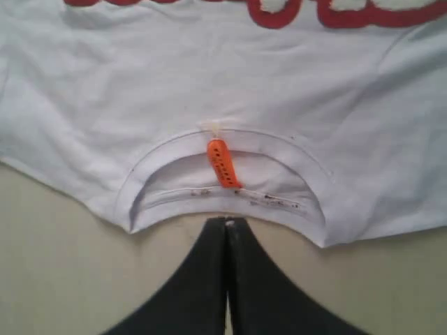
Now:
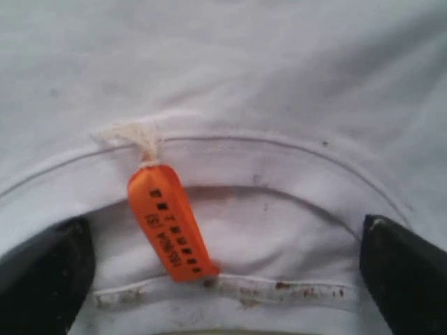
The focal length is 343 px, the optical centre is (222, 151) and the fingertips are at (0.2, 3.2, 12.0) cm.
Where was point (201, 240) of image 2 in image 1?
[233, 172]
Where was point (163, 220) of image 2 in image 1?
[218, 160]
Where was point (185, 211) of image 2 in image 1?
[227, 159]
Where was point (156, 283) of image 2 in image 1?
[215, 188]
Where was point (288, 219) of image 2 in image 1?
[273, 168]
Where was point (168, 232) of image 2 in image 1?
[220, 165]
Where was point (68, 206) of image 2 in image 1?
[184, 152]
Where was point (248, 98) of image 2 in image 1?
[260, 114]
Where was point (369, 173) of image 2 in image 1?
[312, 153]
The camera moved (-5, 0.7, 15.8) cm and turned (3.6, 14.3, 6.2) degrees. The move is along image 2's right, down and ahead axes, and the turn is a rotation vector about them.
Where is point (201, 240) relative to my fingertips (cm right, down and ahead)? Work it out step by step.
In image 1: (233, 172)
Lens distortion: small
Corrected for the turn = (233, 172) rotated by (-3.6, -14.3, -6.2) degrees = (150, 198)
Shift in x = 150 - 201 = -51 px
Pixels from centre = 150 - 222 = -72 px
Depth = (focal length · move right - pixels from centre · move ahead) / shift = (343 · (-5) - (-72) · 15.8) / (-51) = (-1715 - (-1137.6)) / (-51) = -577.4 / (-51) = 11.3 cm
Right of the camera = (x - centre x) · depth / focal length = (201 - 222) · 11.3 / 343 = -0.7 cm
Down from the camera = (y - centre y) · depth / focal length = (240 - 151) · 11.3 / 343 = 2.9 cm
From the fingertips = (right, down, depth) - fingertips = (-0.7, 2.9, 11.3) - (0.2, 3.2, 12.0) = (-0.9, -0.3, -0.7) cm
If I closed now, would that point be between the fingertips? yes
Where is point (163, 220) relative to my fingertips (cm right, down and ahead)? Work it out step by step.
In image 1: (218, 160)
Lens distortion: small
Corrected for the turn = (218, 160) rotated by (-3.6, -14.3, -6.2) degrees = (133, 188)
Shift in y = 188 - 220 = -32 px
Pixels from centre = 188 - 151 = 37 px
Depth = (focal length · move down - pixels from centre · move ahead) / shift = (343 · 0.7 - 37 · 15.8) / (-32) = (240.1 - 584.6) / (-32) = -344.5 / (-32) = 10.8 cm
Right of the camera = (x - centre x) · depth / focal length = (163 - 222) · 10.8 / 343 = -1.9 cm
Down from the camera = (y - centre y) · depth / focal length = (220 - 151) · 10.8 / 343 = 2.2 cm
From the fingertips = (right, down, depth) - fingertips = (-1.9, 2.2, 10.8) - (0.2, 3.2, 12.0) = (-2.1, -1.0, -1.2) cm
If I closed now, would that point be between the fingertips? maybe
